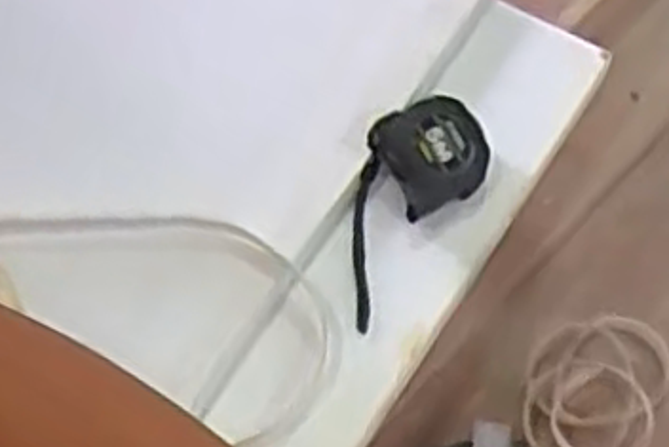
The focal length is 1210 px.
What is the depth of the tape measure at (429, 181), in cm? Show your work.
Opposite edges: (489, 145), (355, 318)
True size ≈ 14.2 cm
Size in pixels = √((489 - 355)² + (318 - 145)²) = 219 px
Depth = focal length · true size / size in pixels = 1210 · 14.2 / 219 = 78.5 cm
